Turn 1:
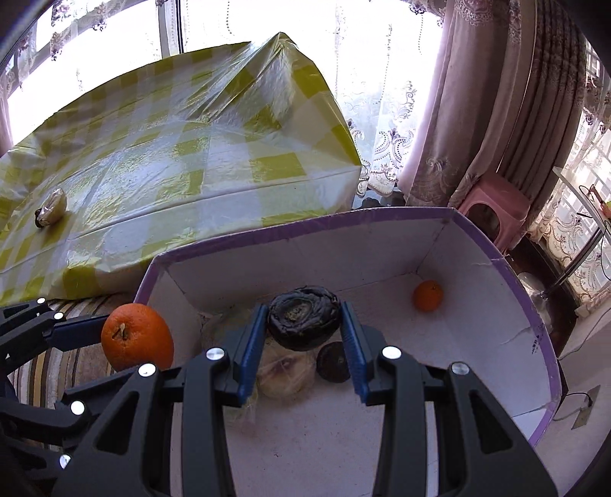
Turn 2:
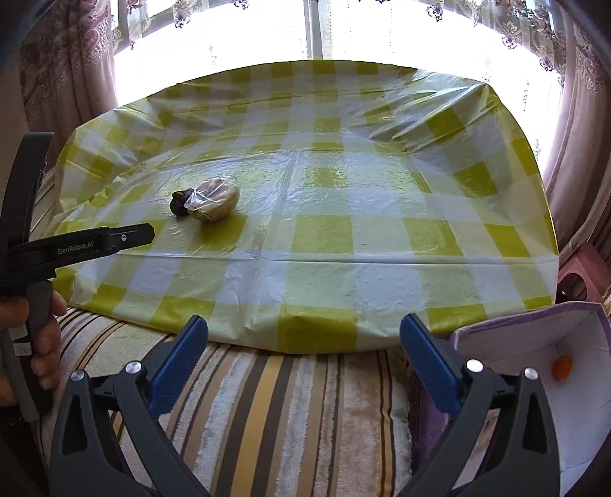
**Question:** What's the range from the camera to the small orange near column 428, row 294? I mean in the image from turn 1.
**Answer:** 24.6 centimeters

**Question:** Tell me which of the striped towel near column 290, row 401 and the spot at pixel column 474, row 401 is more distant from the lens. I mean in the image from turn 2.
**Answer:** The striped towel near column 290, row 401

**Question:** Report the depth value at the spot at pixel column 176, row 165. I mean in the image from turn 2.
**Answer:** 39.7 centimeters

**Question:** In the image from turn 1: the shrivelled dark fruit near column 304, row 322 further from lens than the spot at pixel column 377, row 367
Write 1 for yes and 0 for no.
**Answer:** 1

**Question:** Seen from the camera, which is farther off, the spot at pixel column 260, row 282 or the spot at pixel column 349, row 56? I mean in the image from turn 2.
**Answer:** The spot at pixel column 349, row 56

